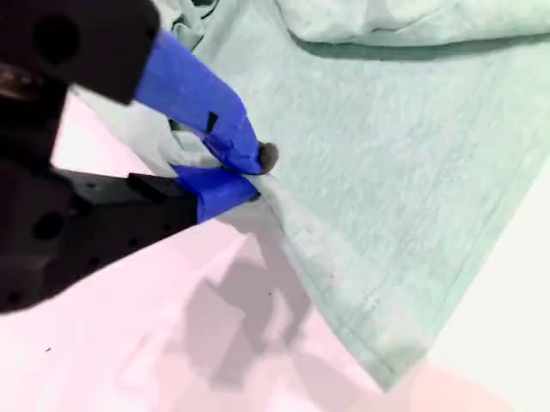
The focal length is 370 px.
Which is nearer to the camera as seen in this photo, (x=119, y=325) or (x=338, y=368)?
(x=338, y=368)

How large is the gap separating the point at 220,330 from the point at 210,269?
28 mm

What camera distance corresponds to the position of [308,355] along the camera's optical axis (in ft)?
0.430

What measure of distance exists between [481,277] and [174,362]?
12.7cm

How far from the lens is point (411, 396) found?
0.365ft

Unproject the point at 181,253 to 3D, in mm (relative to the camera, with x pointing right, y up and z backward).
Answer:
(-53, -29, -176)

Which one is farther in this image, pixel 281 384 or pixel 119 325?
pixel 119 325

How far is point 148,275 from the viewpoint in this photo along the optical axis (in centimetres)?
18.3

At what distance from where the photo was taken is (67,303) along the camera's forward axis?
0.683 ft

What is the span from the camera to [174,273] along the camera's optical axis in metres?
0.175

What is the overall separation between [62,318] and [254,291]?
128 millimetres

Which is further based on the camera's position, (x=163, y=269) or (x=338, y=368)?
(x=163, y=269)

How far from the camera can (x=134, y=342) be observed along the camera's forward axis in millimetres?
175

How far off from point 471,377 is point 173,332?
0.119 m

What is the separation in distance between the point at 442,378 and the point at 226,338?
3.19 inches

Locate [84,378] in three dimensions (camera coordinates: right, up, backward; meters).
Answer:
(-0.101, -0.096, -0.184)

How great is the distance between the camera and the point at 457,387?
0.350ft

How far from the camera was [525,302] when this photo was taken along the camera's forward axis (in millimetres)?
105

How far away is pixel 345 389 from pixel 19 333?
0.205 metres

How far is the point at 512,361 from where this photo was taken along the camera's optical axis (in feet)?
0.336

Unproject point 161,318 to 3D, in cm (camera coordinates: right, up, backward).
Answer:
(-6.1, -6.0, -17.1)
